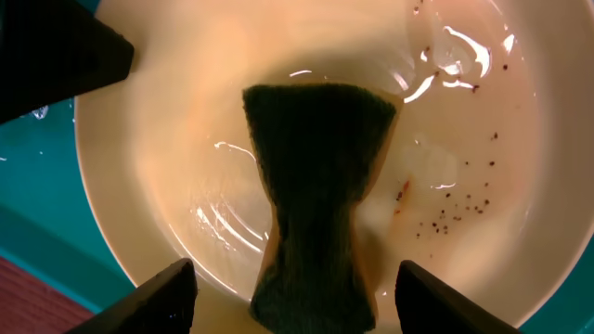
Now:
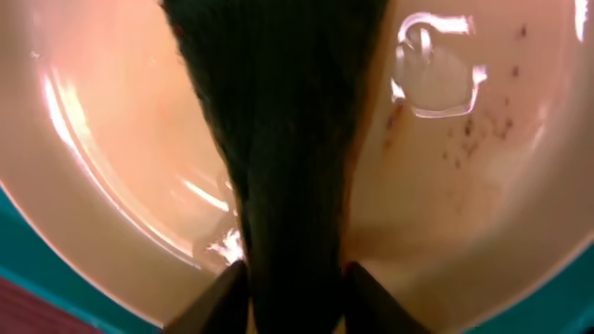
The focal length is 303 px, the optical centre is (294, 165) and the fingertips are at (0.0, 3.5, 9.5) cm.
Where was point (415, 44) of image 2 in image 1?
[418, 141]
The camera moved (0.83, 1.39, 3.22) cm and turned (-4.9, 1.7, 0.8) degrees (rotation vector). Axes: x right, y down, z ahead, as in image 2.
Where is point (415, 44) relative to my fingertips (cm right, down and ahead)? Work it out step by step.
Match in image 1: (418, 141)
Lens distortion: small
Without the rotation = (418, 141) rotated by (4.9, -1.7, -0.8) degrees = (408, 113)
Parallax in y = 113 − 44 = 69 px
Pixels from centre = 113 − 165 = -52 px
Depth = (focal length × move down − pixels from centre × move ahead) / parallax = (303 × 1.39 − (-52) × 3.22) / 69 = (421.17 − (-167.44)) / 69 = 588.61 / 69 = 8.5 cm
Right of the camera = (x − centre x) × depth / focal length = (415 − 294) × 8.5 / 303 = 3.4 cm
Down from the camera = (y − centre y) × depth / focal length = (44 − 165) × 8.5 / 303 = -3.4 cm
From the fingertips = (right, down, depth) − fingertips = (3.4, -3.4, 8.5) − (0.0, 3.5, 9.5) = (3.4, -6.9, -1.0) cm
Is that point where the fingertips would close? no
